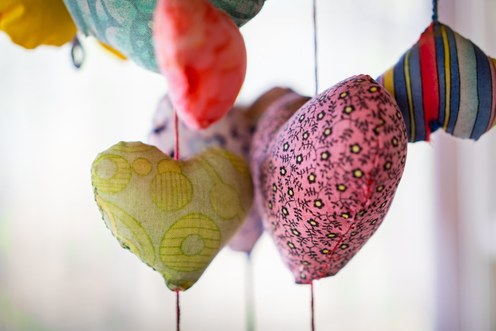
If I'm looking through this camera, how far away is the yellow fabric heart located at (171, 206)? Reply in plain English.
The camera sees the yellow fabric heart located at (171, 206) at a depth of 18.2 cm.
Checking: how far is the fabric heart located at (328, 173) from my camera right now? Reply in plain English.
The fabric heart located at (328, 173) has a depth from the camera of 15.9 cm.
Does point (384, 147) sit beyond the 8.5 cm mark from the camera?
yes
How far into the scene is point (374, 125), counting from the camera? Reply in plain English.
The z-distance from the camera to point (374, 125) is 15.3 cm.
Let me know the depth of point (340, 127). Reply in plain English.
The estimated depth of point (340, 127) from the camera is 15.7 cm.
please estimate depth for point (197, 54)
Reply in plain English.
The estimated depth of point (197, 54) from the camera is 14.6 cm.
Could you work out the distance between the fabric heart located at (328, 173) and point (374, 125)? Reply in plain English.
Between the fabric heart located at (328, 173) and point (374, 125), the distance is 2.2 cm.
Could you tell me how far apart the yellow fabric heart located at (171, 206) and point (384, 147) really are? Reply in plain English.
The yellow fabric heart located at (171, 206) and point (384, 147) sit about 8.3 cm from each other.
